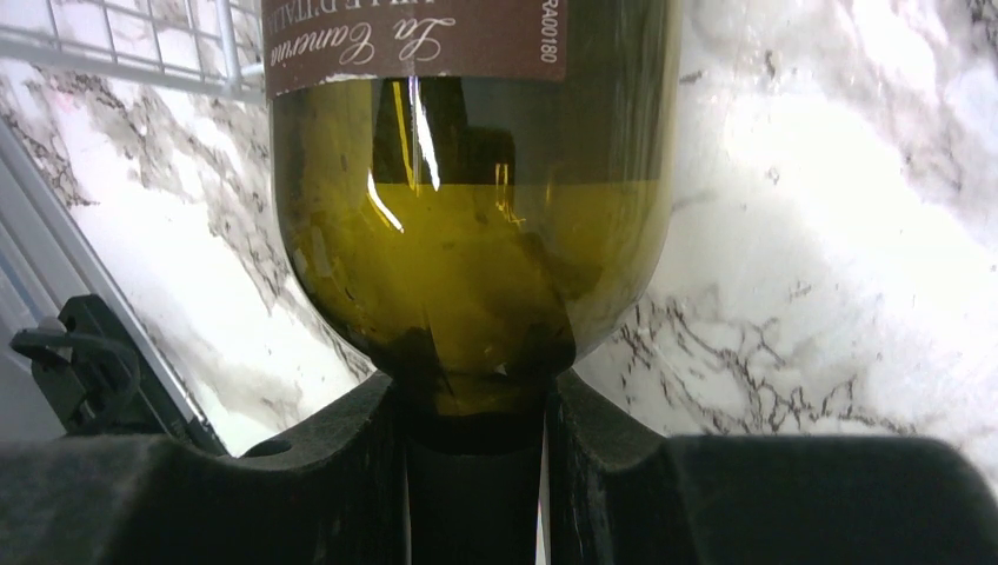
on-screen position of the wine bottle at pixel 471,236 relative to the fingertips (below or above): above
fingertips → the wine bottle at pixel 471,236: 2.8 in
